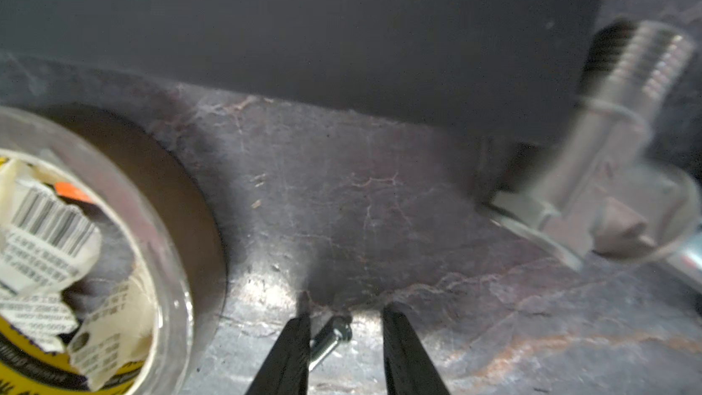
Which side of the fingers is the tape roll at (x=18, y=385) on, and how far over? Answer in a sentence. Lining my fingers up with the tape roll at (x=18, y=385) takes a sideways move of 4.3 inches to the left.
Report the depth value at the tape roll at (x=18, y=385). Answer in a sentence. The camera sees the tape roll at (x=18, y=385) at a depth of 3.7 inches.
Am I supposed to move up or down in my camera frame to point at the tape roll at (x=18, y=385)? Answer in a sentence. From the wrist cam's viewpoint, getting the tool on the tape roll at (x=18, y=385) means going down.
